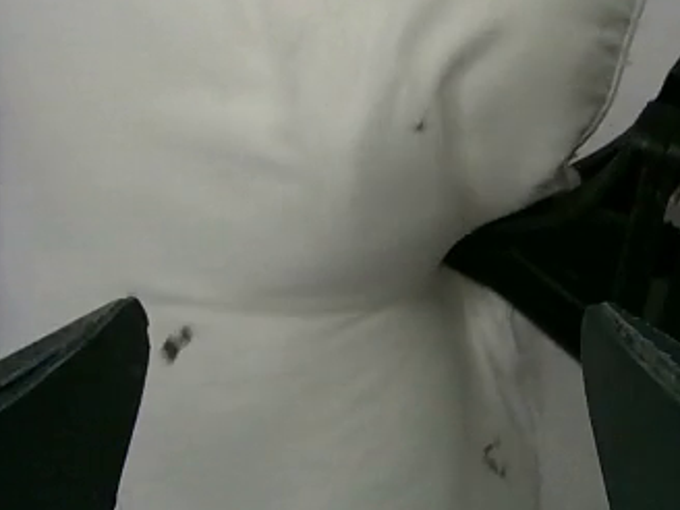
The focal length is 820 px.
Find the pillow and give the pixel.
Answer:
(316,135)

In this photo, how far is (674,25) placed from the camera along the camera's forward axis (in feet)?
2.436

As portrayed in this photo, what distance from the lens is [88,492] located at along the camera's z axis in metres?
0.124

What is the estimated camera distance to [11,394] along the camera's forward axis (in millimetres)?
102

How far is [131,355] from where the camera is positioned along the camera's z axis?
0.144 metres

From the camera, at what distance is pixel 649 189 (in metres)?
0.236

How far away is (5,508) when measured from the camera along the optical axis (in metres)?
0.100

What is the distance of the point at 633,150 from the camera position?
0.779ft
